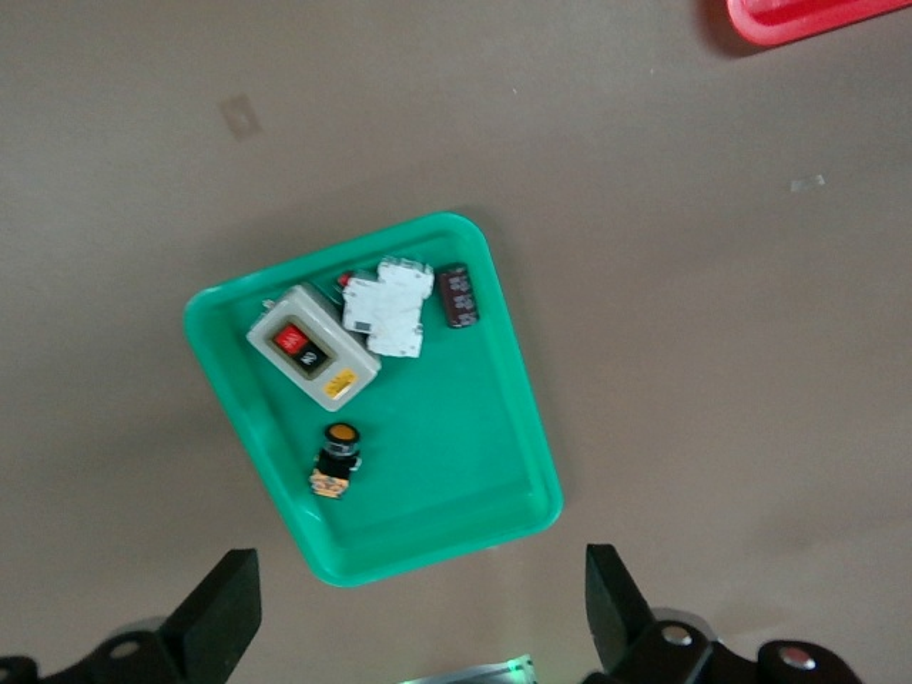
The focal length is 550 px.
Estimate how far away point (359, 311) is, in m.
0.456
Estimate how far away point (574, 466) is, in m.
0.562
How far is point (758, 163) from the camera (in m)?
0.465
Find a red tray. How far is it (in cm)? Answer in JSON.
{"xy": [767, 22], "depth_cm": 41.1}
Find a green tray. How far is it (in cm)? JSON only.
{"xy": [458, 478], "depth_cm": 55.6}
